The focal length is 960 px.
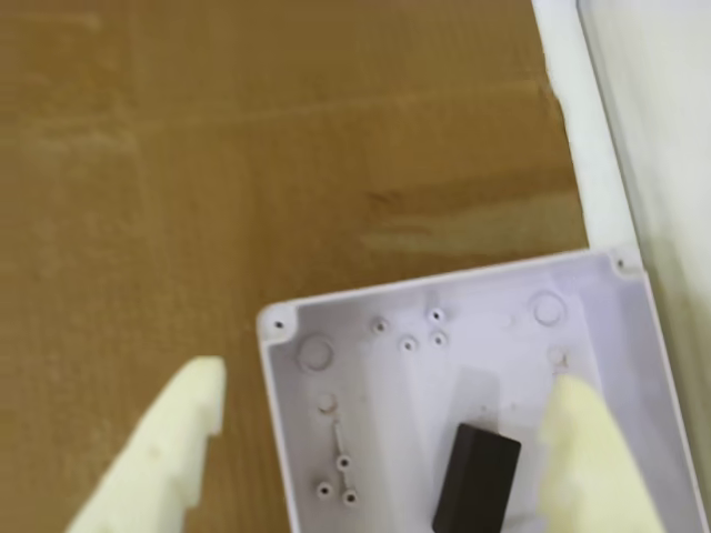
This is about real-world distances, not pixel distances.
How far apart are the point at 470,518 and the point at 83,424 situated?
0.118 metres

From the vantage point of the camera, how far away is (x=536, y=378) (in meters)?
0.305

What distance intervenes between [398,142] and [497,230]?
4.4 centimetres

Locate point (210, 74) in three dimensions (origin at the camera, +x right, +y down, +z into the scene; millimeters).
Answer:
(-48, -59, 312)

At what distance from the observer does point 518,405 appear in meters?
0.303

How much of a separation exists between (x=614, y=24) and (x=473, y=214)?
0.089 metres

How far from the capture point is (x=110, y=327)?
29.4 centimetres

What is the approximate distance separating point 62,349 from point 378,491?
0.106 meters

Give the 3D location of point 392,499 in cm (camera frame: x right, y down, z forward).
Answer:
(1.1, 7.6, 29.4)

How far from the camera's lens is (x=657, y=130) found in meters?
0.333

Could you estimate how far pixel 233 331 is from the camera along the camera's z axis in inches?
11.79

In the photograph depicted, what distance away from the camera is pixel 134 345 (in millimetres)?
295

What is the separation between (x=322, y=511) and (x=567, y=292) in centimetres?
10.4

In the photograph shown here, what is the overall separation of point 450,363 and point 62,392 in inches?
4.70

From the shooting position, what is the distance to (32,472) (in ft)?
0.935

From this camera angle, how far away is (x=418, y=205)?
0.313m

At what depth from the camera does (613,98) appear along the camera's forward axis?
33.9cm

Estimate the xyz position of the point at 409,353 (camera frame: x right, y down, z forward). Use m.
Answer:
(0.016, 0.032, 0.302)
